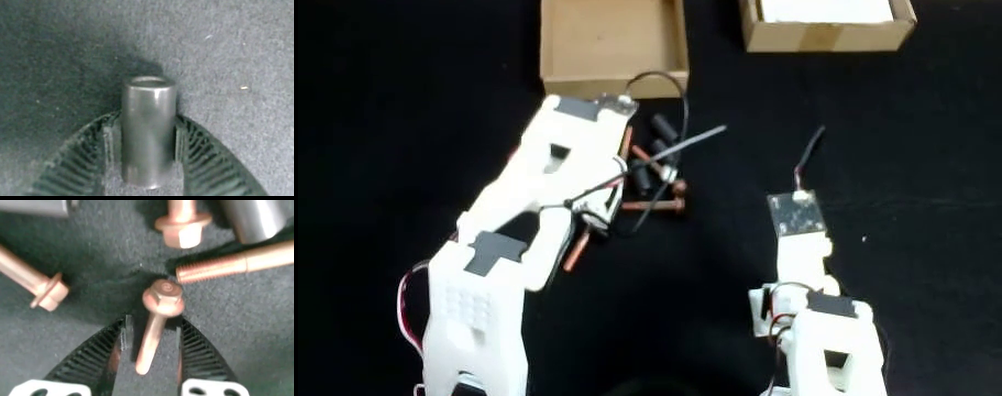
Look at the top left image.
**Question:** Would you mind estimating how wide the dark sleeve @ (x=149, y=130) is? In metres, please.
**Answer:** 0.019 metres.

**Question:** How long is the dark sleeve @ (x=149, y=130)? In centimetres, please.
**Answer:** 3.9 centimetres.

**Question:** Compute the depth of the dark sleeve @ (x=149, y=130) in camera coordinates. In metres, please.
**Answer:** 0.113 metres.

